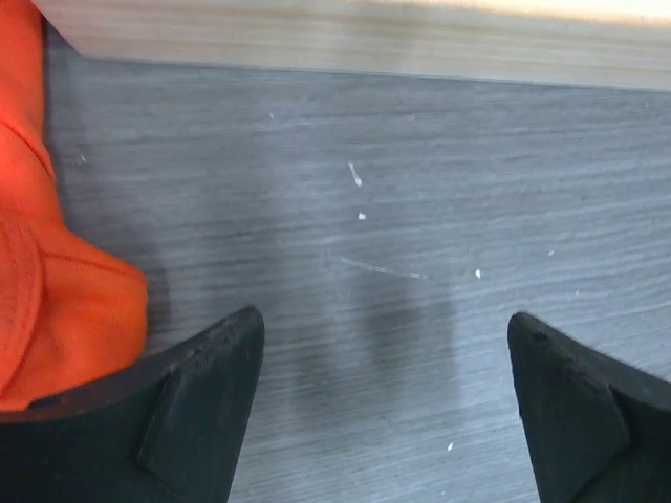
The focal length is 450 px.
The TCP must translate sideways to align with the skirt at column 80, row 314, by 90mm to the left.
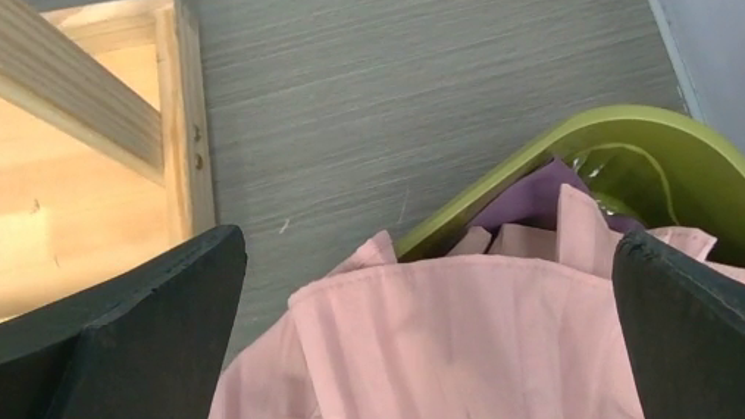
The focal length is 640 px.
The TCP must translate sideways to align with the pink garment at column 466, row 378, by 16mm to the right.
